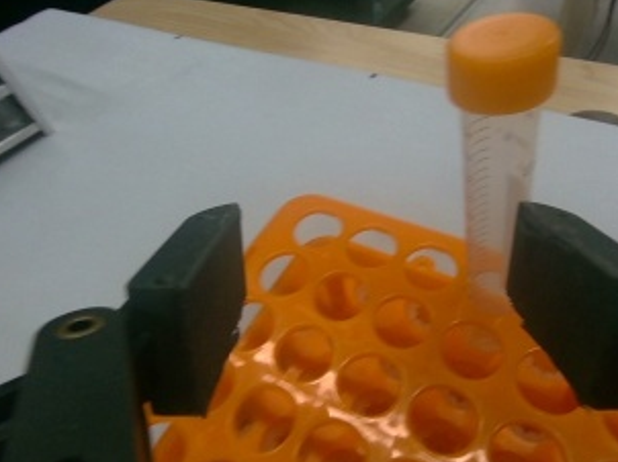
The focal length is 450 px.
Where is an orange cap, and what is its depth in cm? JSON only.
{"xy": [504, 50], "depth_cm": 8.1}
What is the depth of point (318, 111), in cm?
29.9
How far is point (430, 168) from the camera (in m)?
0.25
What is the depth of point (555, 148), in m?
0.25
